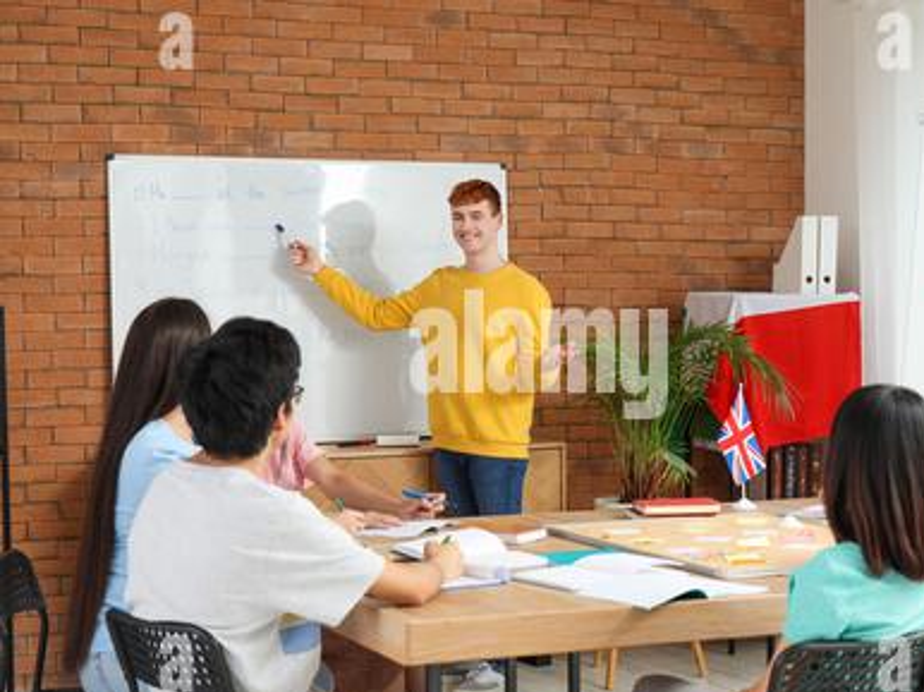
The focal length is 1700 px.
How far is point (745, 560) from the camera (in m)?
3.52
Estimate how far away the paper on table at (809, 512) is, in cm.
432.8
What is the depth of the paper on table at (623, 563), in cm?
351.4
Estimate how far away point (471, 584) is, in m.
3.28
